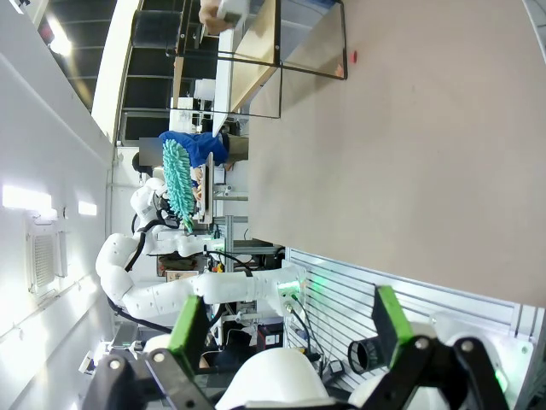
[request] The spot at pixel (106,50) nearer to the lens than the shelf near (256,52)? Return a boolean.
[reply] false
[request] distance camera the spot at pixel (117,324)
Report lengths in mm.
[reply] 5289 mm
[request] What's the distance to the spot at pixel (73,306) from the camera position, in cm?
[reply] 317.4 cm
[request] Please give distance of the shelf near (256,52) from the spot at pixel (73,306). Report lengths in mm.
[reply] 3869 mm
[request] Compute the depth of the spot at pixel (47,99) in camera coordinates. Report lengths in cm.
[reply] 231.7 cm
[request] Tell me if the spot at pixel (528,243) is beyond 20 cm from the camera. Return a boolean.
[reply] true
